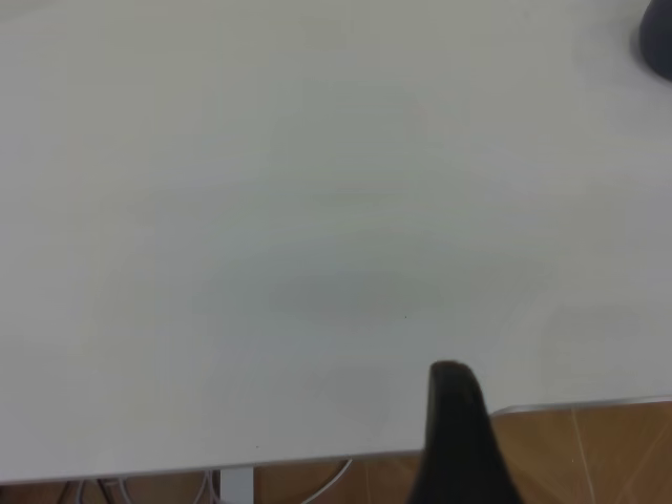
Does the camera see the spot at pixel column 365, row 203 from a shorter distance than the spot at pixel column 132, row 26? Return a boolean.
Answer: True
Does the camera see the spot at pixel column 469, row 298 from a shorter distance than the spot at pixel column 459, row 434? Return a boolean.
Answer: False
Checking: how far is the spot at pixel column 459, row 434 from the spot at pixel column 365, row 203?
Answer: Best guess: 44.1 centimeters.
